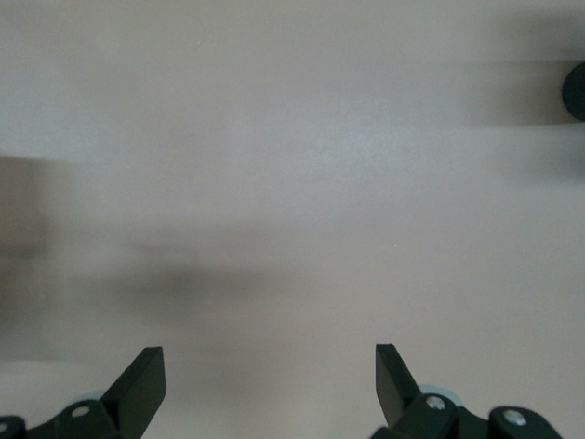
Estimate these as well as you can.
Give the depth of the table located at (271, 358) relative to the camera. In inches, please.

Around 25 inches.

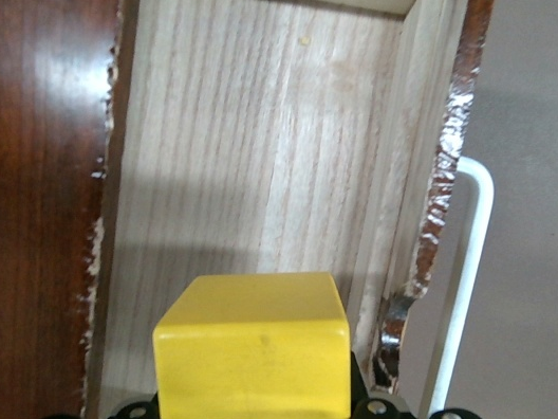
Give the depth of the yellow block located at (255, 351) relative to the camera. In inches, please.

Around 4 inches.

